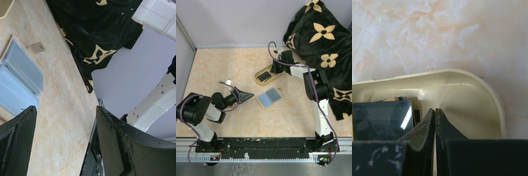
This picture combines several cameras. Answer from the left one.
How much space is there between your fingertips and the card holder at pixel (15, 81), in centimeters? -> 13.4
